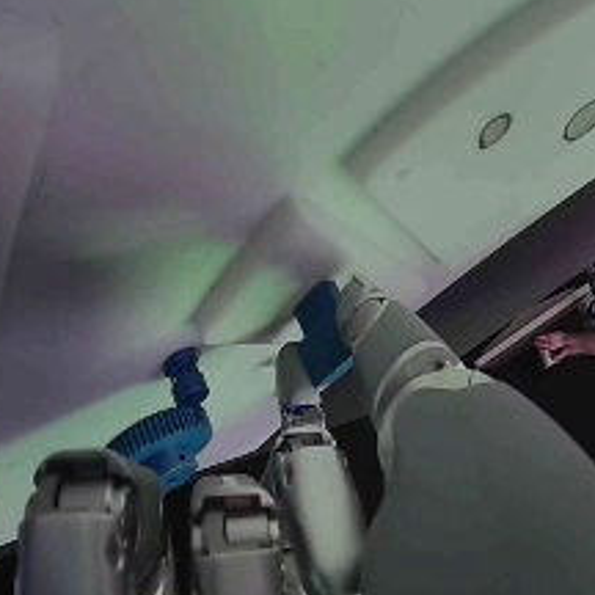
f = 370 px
* **the spot at (577, 139)/the spot at (158, 202) closer to camera:** spot at (158, 202)
* **the spot at (268, 174) / the spot at (100, 276) distance (cm):** 5
* **depth to the spot at (268, 174) (cm):** 10
* **the spot at (522, 53) depth (from camera) (cm):** 8
* **the spot at (100, 276) camera distance (cm):** 9
* **the spot at (207, 172) observed depth (cm):** 9
* **measured distance the spot at (577, 139) to the spot at (522, 53) (cm):** 7
* **the spot at (323, 282) camera distance (cm):** 14
